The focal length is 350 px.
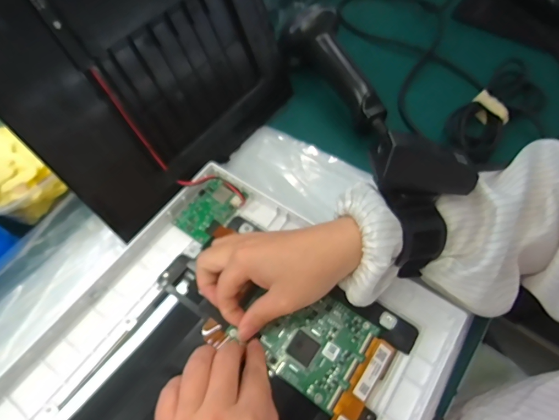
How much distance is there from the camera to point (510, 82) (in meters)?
0.407

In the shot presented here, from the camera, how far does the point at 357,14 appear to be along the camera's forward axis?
48.7cm

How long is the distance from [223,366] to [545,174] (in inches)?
10.36

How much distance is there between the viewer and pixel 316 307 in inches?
10.83

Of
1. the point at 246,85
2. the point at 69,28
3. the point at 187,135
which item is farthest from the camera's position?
the point at 246,85

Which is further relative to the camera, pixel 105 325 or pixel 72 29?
pixel 105 325

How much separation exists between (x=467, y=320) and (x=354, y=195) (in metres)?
0.127

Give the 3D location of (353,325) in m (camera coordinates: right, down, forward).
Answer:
(0.056, 0.088, 0.268)

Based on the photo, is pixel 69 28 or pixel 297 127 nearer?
pixel 69 28

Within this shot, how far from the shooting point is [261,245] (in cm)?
24.0

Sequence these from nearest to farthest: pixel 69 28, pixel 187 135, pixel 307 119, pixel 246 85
pixel 69 28 < pixel 187 135 < pixel 246 85 < pixel 307 119

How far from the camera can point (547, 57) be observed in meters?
0.427

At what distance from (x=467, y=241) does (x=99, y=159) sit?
274mm

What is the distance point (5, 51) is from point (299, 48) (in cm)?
28.1

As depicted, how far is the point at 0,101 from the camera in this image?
215 mm

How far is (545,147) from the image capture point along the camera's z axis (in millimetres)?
263

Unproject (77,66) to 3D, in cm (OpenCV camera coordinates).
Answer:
(-13.7, -9.7, 24.3)

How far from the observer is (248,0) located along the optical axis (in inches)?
13.18

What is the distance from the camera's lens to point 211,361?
0.217 m

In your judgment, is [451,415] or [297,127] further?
[297,127]

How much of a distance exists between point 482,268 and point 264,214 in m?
0.179

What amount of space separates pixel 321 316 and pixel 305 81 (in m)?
0.269

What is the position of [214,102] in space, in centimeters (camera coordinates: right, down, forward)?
(-6.2, -10.2, 33.7)
